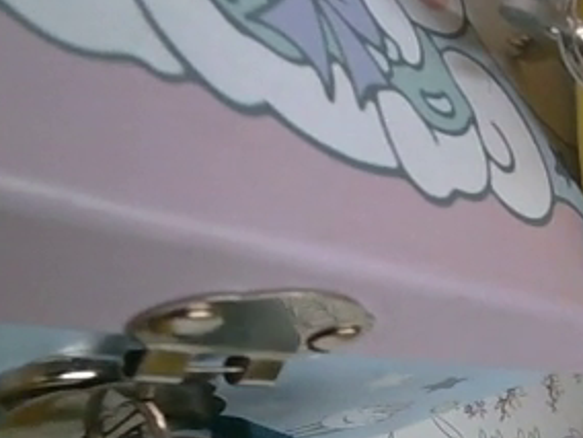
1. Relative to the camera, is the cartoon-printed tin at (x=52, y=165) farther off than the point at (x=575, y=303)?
no
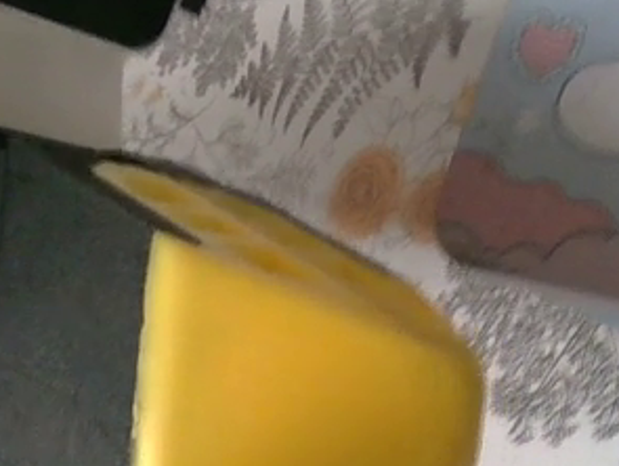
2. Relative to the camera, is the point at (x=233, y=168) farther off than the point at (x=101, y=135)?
yes
